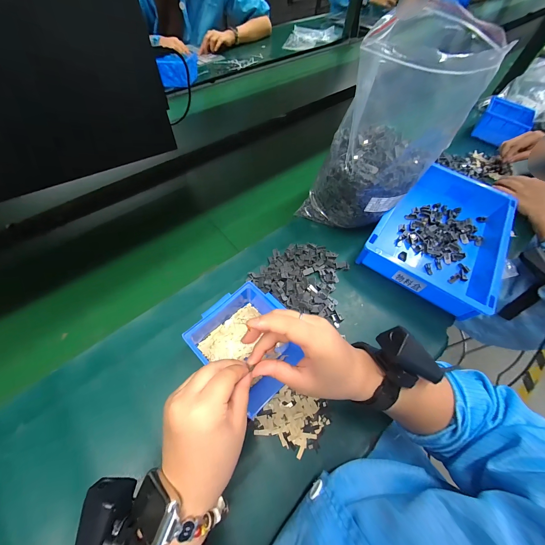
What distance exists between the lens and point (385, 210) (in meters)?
0.435

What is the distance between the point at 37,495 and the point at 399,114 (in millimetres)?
725

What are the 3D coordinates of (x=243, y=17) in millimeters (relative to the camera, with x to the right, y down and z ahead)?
(-126, -1122, 1062)

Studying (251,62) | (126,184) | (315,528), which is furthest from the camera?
(251,62)

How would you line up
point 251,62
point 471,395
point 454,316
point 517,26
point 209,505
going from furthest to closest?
point 517,26, point 251,62, point 454,316, point 471,395, point 209,505

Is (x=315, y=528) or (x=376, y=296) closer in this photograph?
(x=315, y=528)

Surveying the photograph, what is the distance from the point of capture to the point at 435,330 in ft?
1.359

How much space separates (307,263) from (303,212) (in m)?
0.129

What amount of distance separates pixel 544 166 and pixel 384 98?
704mm

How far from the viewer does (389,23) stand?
0.262 meters

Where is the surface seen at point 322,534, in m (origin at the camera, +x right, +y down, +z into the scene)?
(0.043, 0.226, 0.208)

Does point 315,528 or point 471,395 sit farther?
point 471,395

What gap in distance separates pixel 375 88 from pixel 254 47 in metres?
0.992

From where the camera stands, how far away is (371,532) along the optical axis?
193mm

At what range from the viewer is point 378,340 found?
0.251m

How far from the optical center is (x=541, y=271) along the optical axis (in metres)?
0.497

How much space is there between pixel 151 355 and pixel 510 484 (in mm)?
414

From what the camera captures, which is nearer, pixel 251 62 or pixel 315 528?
pixel 315 528

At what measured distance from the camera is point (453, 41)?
0.326 m

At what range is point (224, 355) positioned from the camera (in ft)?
1.154

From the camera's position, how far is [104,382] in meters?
0.335

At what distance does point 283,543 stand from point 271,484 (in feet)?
0.195

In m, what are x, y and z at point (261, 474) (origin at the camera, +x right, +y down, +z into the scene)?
(-0.014, 0.253, 0.302)
